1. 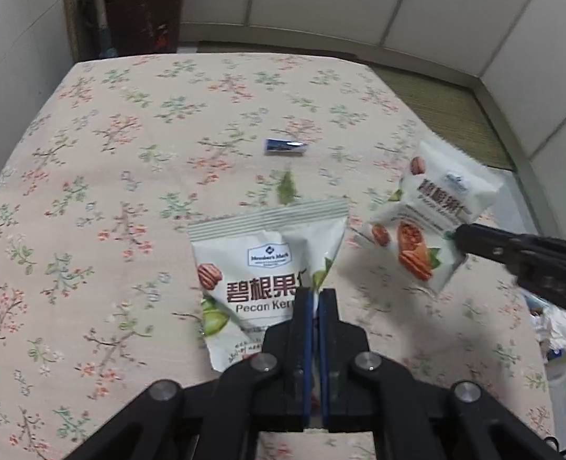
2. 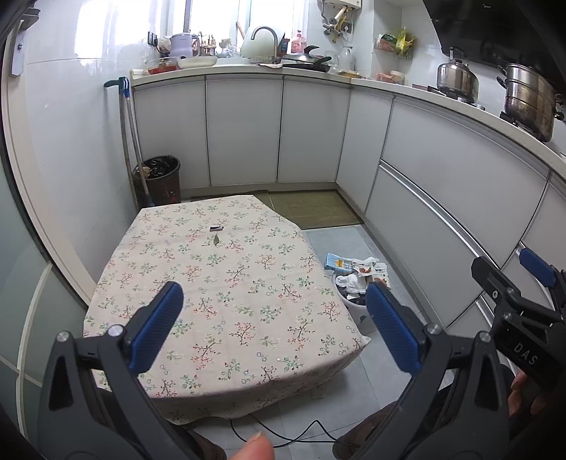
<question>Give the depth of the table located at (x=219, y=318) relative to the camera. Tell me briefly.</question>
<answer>About 42.7 cm from the camera.</answer>
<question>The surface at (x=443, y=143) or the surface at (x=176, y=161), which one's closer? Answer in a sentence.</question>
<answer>The surface at (x=443, y=143) is closer.</answer>
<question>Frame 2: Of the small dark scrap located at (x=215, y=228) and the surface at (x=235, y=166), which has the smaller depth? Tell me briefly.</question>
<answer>the small dark scrap located at (x=215, y=228)</answer>
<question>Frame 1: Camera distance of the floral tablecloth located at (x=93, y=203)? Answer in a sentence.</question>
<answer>I'd estimate 26.4 cm.</answer>
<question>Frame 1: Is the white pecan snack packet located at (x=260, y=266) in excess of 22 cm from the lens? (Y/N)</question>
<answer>N.</answer>
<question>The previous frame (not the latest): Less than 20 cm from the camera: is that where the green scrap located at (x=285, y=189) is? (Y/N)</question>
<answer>N.</answer>
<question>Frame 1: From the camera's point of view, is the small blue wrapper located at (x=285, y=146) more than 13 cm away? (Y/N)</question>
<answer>Y.</answer>
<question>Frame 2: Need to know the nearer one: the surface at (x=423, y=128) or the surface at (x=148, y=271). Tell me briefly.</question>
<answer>The surface at (x=148, y=271), I think.</answer>
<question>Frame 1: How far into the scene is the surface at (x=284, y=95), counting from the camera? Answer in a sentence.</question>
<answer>Its depth is about 36.8 cm.</answer>
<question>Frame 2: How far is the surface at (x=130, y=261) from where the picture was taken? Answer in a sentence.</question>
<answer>Its depth is about 52.3 cm.</answer>
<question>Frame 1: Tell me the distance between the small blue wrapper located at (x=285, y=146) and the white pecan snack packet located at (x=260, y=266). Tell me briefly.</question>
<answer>Straight line: 21.0 cm.</answer>
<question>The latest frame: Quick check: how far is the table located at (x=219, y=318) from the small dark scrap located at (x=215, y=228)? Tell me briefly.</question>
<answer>Best guess: 31.2 cm.</answer>
